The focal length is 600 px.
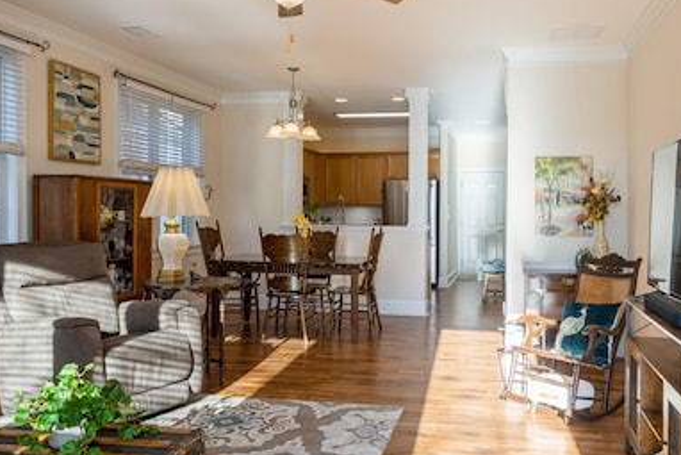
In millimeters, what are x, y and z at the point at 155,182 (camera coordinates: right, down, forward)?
(-1367, -335, 4622)

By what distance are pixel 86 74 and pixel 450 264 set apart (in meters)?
6.57

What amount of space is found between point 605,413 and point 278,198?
4.94 metres

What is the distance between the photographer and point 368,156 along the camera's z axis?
10.2m

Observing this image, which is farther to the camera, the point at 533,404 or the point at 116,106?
the point at 116,106

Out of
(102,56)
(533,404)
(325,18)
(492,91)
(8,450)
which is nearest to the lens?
(8,450)

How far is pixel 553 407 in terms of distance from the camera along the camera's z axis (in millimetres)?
3589

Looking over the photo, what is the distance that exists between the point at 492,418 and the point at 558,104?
3.03m

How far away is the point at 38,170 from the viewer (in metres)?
4.93

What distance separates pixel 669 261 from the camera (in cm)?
262

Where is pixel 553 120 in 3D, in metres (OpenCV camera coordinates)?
(1.93, -0.97, 5.26)

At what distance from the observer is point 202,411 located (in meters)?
3.74

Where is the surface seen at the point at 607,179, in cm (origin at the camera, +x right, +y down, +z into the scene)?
(236, -43, 511)

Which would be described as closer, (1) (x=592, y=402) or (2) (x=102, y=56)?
(1) (x=592, y=402)

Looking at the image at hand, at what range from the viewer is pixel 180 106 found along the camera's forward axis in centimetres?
687

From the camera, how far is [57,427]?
7.35 ft

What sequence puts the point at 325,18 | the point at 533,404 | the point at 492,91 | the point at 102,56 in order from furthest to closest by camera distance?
the point at 492,91 → the point at 102,56 → the point at 325,18 → the point at 533,404

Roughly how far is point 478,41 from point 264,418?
11.4ft

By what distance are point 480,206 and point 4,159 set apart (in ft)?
24.9

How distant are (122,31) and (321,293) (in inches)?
116

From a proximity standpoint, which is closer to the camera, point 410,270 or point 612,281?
point 612,281

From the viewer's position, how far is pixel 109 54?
5.65 meters

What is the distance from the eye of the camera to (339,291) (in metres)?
6.16
